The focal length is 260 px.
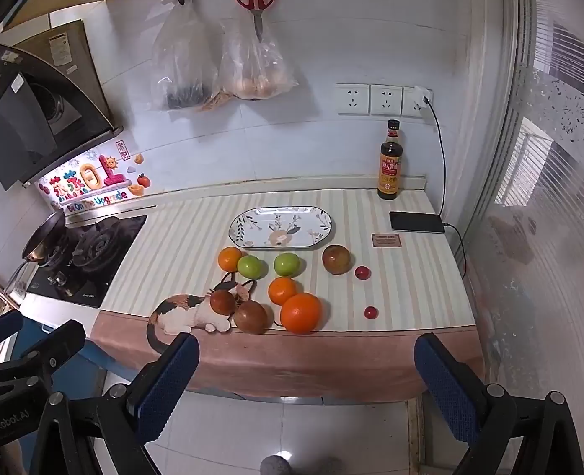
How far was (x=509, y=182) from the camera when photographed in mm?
466

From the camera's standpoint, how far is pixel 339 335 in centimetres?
48.5

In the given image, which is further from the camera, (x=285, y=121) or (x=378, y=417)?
(x=378, y=417)

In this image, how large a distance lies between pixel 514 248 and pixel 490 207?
0.156 metres

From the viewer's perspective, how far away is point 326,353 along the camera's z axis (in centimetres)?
46.3

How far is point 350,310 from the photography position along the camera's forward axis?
1.717 feet

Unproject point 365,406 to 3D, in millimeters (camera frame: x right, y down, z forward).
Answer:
(338, 783, 986)

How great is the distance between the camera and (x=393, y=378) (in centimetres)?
43.8

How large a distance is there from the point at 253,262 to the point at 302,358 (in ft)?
0.813

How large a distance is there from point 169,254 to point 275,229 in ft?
1.089

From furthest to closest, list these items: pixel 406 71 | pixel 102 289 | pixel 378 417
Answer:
pixel 378 417, pixel 102 289, pixel 406 71

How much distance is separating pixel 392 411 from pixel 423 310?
31.92 inches

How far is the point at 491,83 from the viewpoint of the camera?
15.06 inches

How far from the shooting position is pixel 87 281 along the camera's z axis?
697 millimetres

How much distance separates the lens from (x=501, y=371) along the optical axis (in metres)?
0.408

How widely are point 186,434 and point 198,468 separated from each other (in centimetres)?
19.7

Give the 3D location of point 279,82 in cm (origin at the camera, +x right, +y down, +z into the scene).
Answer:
(-3.4, -36.1, 52.6)

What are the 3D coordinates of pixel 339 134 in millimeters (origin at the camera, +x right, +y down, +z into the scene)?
(133, -301, 706)

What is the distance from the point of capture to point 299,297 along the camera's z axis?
0.489 m

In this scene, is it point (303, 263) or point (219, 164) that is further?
point (219, 164)

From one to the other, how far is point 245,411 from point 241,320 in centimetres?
87.4

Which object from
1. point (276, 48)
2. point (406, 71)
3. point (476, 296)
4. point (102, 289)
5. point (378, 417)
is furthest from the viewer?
point (378, 417)

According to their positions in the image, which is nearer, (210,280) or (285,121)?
(210,280)
